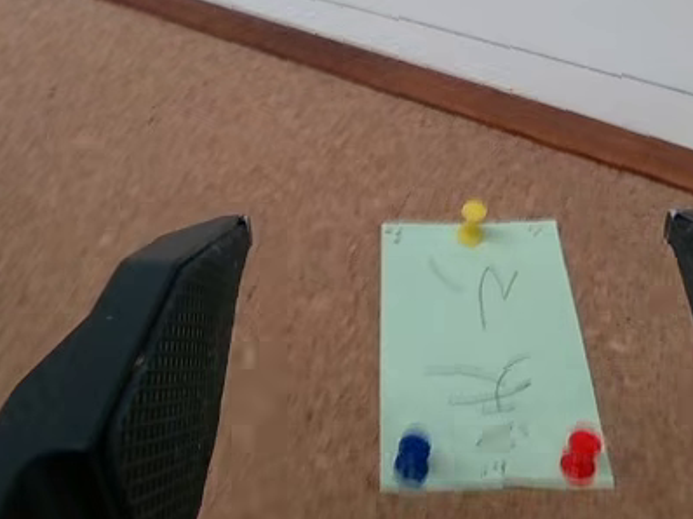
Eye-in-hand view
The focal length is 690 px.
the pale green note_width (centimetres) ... 5
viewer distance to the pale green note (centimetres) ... 17
